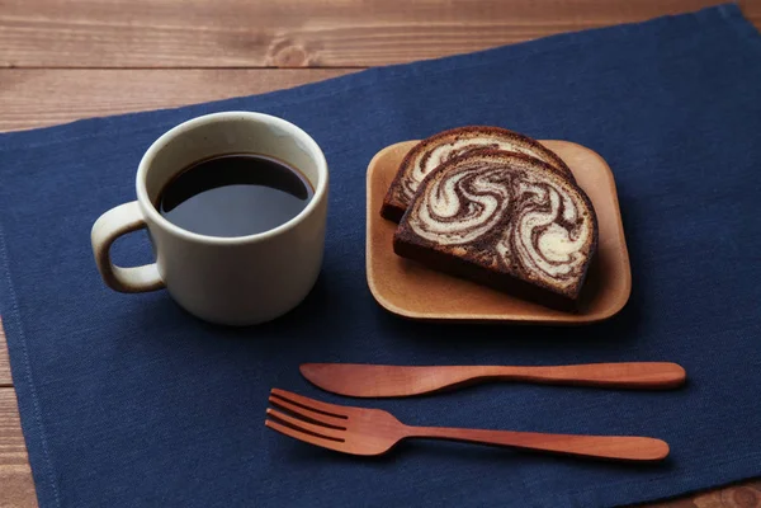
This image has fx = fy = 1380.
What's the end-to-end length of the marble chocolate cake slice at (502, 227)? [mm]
95 millimeters
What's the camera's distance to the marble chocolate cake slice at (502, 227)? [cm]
69.5 centimeters
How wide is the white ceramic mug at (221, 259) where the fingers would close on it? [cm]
10.2 centimeters
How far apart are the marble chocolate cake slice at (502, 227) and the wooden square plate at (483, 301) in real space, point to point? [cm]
3.9 centimeters
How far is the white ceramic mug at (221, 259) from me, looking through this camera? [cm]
63.1 centimeters
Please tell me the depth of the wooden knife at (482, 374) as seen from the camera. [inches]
26.2 inches
